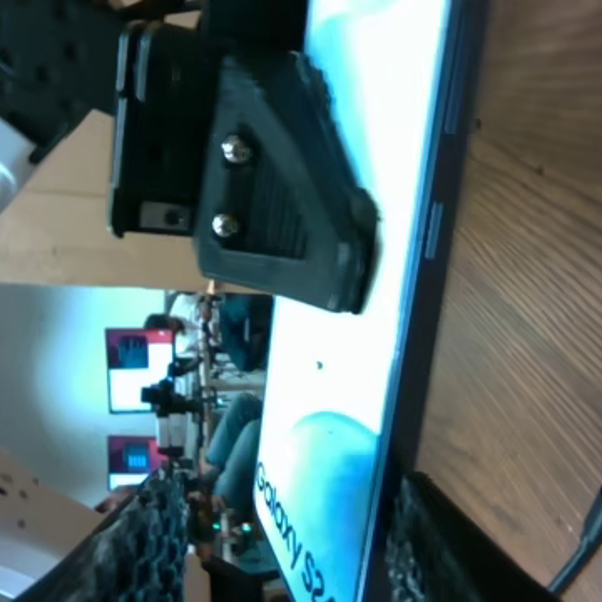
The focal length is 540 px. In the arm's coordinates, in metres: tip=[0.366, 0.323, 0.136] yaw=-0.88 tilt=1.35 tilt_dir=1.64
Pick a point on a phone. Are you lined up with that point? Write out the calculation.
Phone: pixel (346, 385)
Where the gripper would land if lowered vertically: (359, 495)
Error right in the image ≈ -0.005 m
Error up in the image ≈ 0.020 m
Image right, in the arm's axes = (cos(yaw), sin(yaw)) = (cos(-0.88), sin(-0.88)) = (0.637, -0.771)
Image up, in the arm's axes = (-sin(yaw), cos(yaw)) = (0.771, 0.637)
Move = error right × image right + error up × image up = -0.005 × (0.637, -0.771) + 0.020 × (0.771, 0.637) = (0.012, 0.017) m
Goal = tip + move = (0.366, 0.323) + (0.012, 0.017) = (0.378, 0.340) m
Length of the move = √(0.012² + 0.017²) = 0.021 m
Lined up (within 0.02 m)? 0.021 ≥ 0.02, so no
